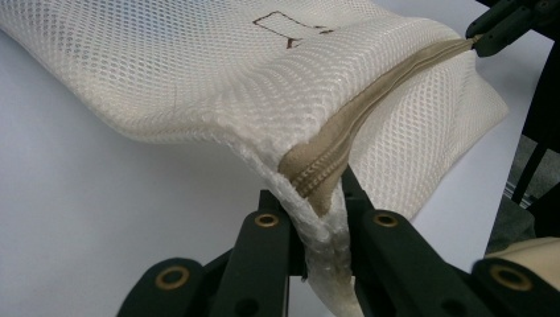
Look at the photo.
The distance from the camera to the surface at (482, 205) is 0.196 meters.
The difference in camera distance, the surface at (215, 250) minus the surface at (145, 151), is -0.023 meters.
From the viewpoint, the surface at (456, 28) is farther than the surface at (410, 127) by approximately 0.184 meters.
